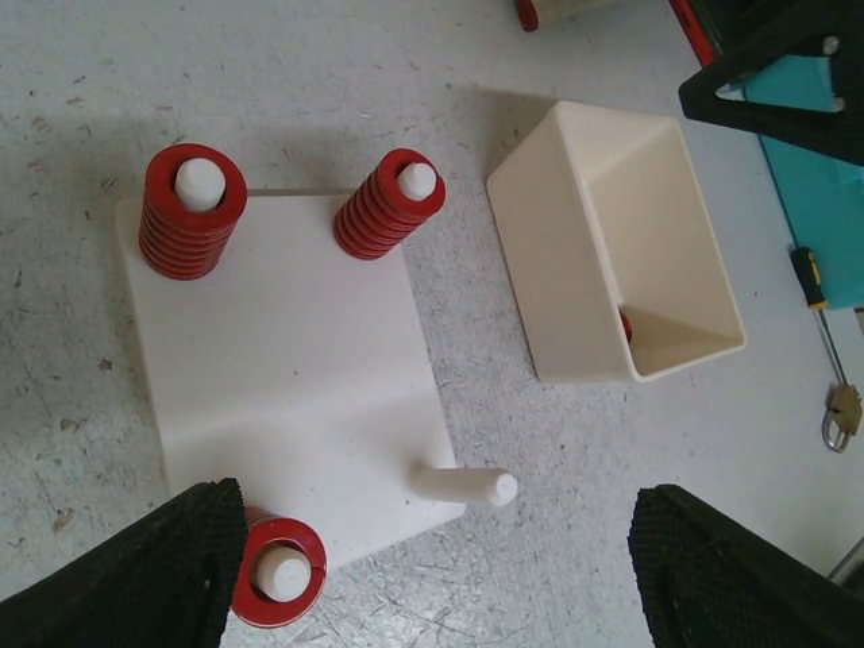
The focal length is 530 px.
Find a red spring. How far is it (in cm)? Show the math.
Location: (181, 242)
Opposite edges: (143, 207), (238, 217)
Size in the image = sqrt((238 - 143)**2 + (217 - 207)**2) = 96 px
Actual size ~ 2.9 cm
Depth = focal length * actual size / size in the image = 530 * 2.9 / 96 = 16.0 cm
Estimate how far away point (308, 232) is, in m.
0.244
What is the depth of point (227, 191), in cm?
17.2
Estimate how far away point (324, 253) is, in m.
0.246
